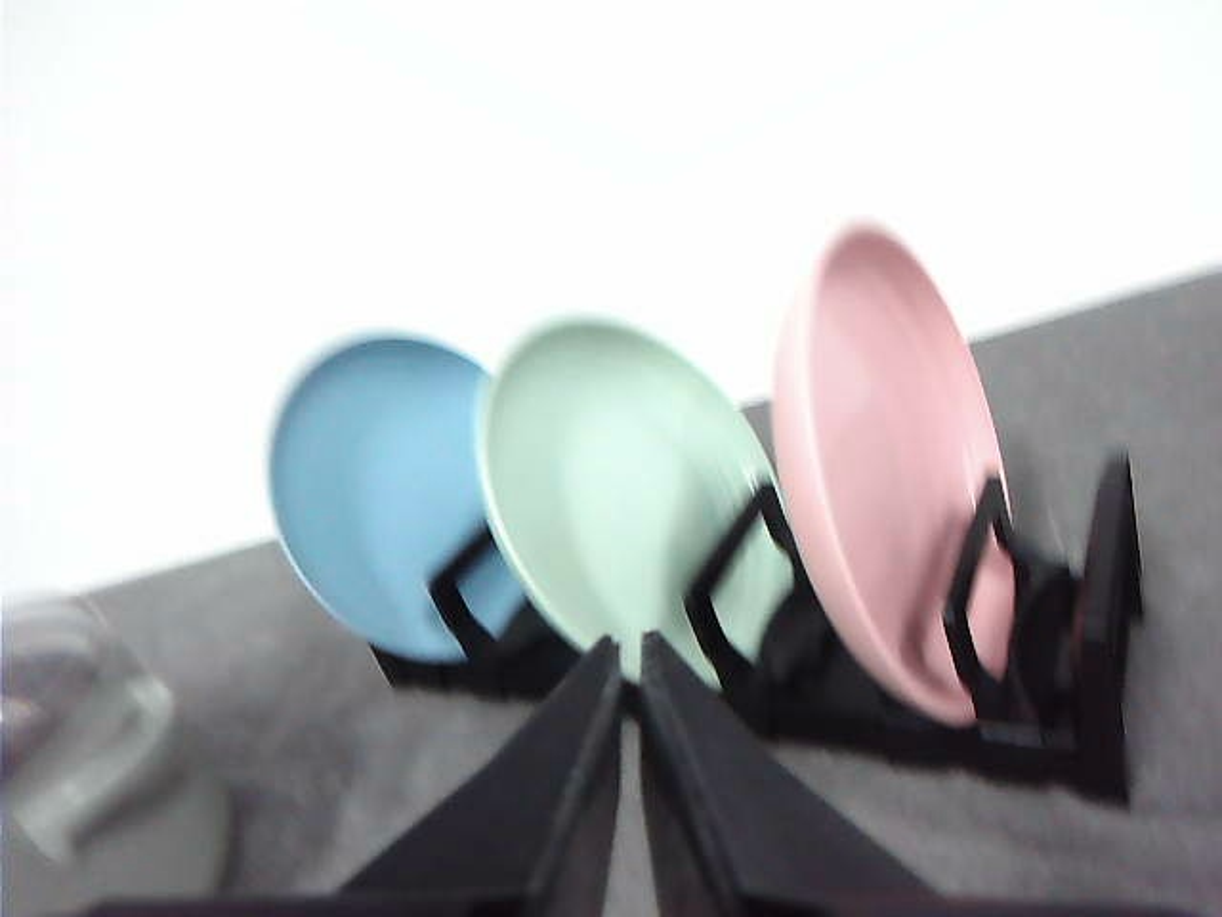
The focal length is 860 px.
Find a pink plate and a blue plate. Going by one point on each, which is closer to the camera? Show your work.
Pink plate: pixel (884, 434), depth ≈ 40.7 cm
Blue plate: pixel (375, 472), depth ≈ 52.3 cm
Compare the depths: 40.7 < 52.3
Answer: pink plate
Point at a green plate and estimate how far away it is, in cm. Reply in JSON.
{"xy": [621, 463], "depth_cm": 46.9}
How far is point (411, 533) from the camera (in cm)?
52.9
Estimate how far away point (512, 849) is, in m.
0.065
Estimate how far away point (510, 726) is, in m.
0.464
